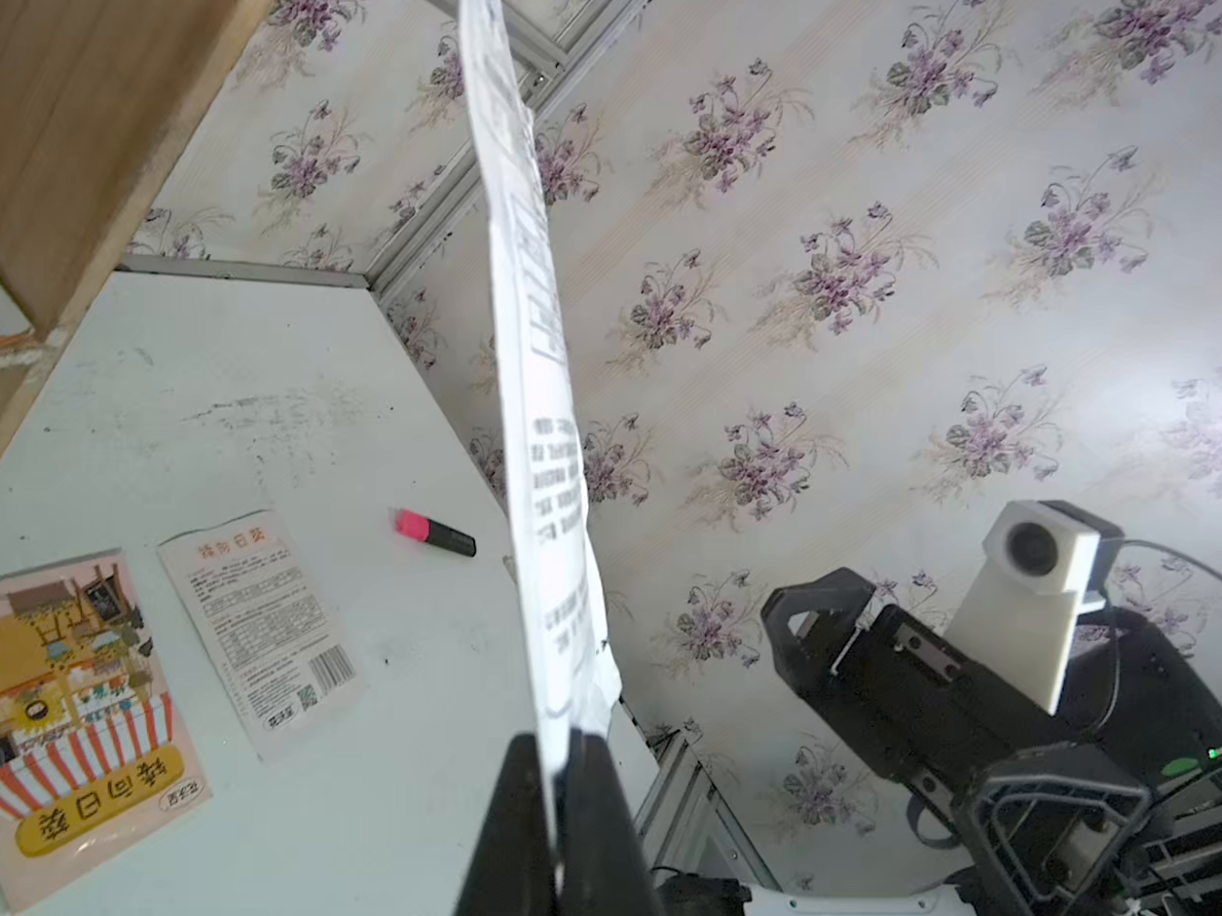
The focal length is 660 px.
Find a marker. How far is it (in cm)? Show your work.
Position in the image: (415, 526)
Edge pixels: (397, 521), (475, 546)
Size in the image = sqrt((475 - 397)**2 + (546 - 521)**2) = 82 px
Real size ~ 9.5 cm
Distance = focal length * real size / size in the image = 660 * 9.5 / 82 = 76.5 cm
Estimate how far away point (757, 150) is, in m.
0.79
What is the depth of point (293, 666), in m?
0.52
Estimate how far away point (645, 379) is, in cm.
86.6
